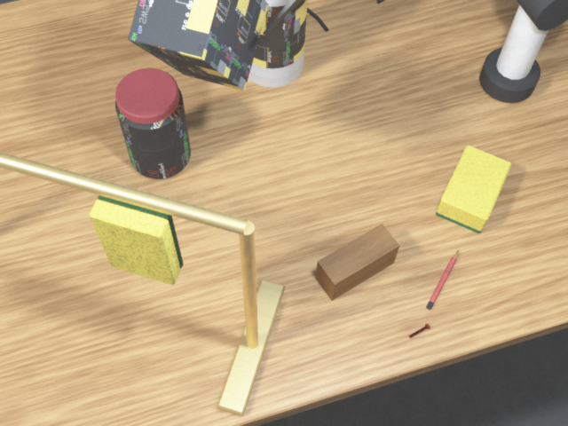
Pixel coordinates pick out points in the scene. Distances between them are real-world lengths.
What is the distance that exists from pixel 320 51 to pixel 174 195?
1.015 feet

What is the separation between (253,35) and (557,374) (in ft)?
3.81

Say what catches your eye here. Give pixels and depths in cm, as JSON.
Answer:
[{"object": "sponge", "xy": [138, 240], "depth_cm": 64.9}, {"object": "pencil", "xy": [442, 281], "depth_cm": 91.1}]

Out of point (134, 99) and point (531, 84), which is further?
point (531, 84)

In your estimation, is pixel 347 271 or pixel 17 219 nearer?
pixel 347 271

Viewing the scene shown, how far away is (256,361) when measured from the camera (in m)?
0.85

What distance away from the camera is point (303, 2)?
3.101 ft

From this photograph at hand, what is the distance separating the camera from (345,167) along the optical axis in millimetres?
996

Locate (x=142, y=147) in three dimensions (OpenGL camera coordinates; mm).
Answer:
(-170, 78, -915)

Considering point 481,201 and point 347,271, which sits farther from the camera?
point 481,201

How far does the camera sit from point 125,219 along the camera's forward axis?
2.085ft

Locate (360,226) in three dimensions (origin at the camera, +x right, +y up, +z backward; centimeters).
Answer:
(9.6, -1.7, -95.3)

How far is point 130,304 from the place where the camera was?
896 mm

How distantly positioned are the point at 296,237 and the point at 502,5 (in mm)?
504

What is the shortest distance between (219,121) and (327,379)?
381mm

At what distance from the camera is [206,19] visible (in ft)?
2.09

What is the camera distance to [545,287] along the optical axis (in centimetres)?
91.7

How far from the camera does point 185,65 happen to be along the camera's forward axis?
720 millimetres
